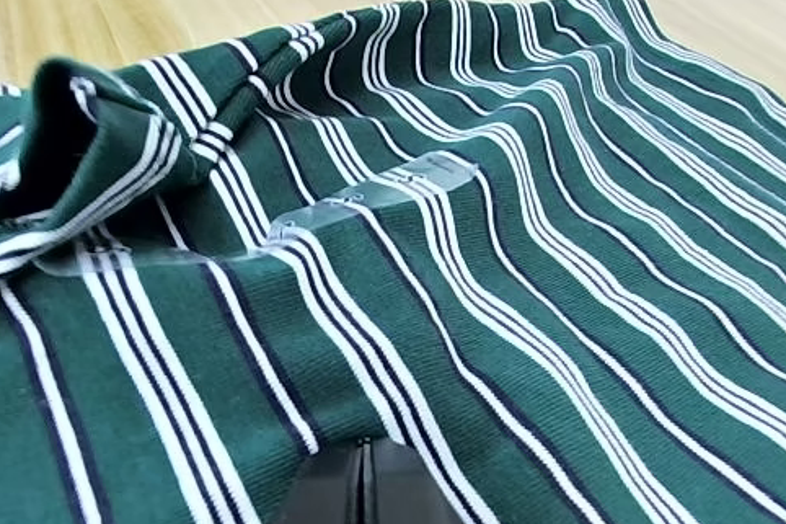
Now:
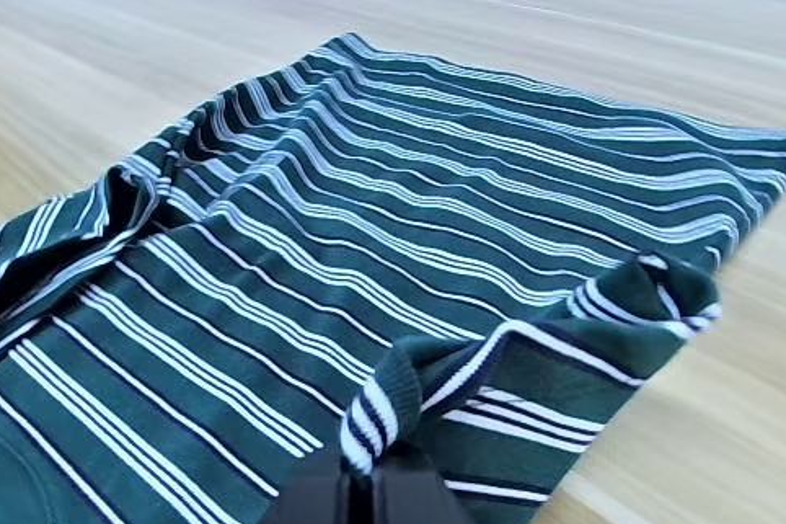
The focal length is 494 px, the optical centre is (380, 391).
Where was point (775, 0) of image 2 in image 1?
out of view
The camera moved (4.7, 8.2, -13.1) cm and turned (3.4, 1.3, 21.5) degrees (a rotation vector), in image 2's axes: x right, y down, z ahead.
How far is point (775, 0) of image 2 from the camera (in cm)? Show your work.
Match in image 1: out of view, so can't triangulate
Depth ≈ 32.6 cm
